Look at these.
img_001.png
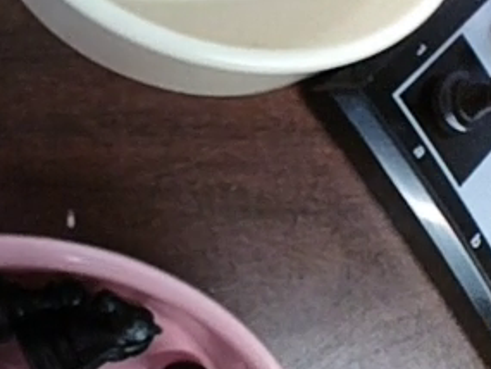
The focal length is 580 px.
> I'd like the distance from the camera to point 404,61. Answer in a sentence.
The distance between the camera and point 404,61 comes out to 15 centimetres.
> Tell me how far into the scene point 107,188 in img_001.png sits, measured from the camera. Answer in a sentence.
Relative to the camera, point 107,188 in img_001.png sits at a depth of 14 centimetres.
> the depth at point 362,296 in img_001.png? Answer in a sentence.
The range from the camera to point 362,296 in img_001.png is 16 centimetres.
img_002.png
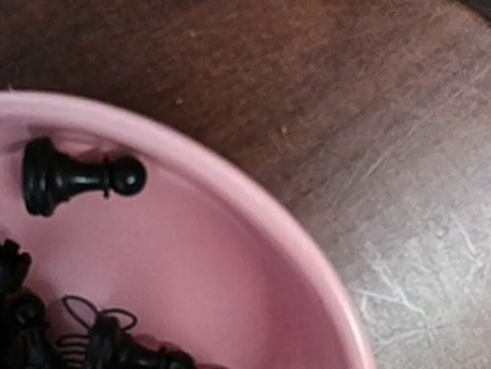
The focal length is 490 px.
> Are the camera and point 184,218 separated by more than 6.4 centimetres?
Yes
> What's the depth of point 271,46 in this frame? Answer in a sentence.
The z-distance from the camera to point 271,46 is 11 centimetres.
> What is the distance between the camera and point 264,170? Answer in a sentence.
Point 264,170 is at a depth of 11 centimetres.
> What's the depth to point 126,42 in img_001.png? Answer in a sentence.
Along the camera's viewing axis, point 126,42 in img_001.png is 11 centimetres out.
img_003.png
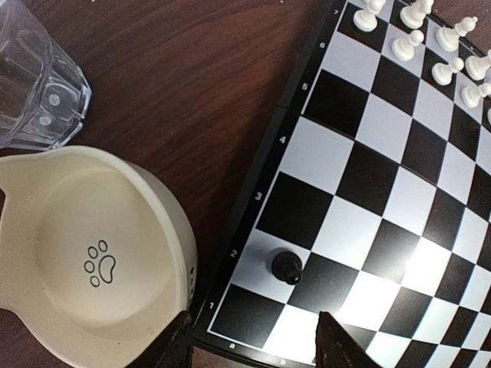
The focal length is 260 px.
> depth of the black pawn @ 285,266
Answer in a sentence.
The depth of the black pawn @ 285,266 is 12 centimetres.
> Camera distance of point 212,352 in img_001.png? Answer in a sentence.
Looking through the camera, point 212,352 in img_001.png is about 13 centimetres away.
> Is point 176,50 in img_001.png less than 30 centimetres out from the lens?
Yes
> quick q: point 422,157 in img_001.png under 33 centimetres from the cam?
Yes
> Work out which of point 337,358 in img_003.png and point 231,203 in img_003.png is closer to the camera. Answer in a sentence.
Between point 337,358 in img_003.png and point 231,203 in img_003.png, the one more in the foreground is point 337,358 in img_003.png.
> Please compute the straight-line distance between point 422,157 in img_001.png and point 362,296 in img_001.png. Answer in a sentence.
A string stretched from point 422,157 in img_001.png to point 362,296 in img_001.png would measure 4 centimetres.
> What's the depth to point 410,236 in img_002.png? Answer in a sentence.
The picture puts point 410,236 in img_002.png at a depth of 11 centimetres.
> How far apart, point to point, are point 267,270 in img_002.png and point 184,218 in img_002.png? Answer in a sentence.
The estimated distance from point 184,218 in img_002.png to point 267,270 in img_002.png is 2 centimetres.
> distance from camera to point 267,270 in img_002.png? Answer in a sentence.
Point 267,270 in img_002.png is at a depth of 10 centimetres.
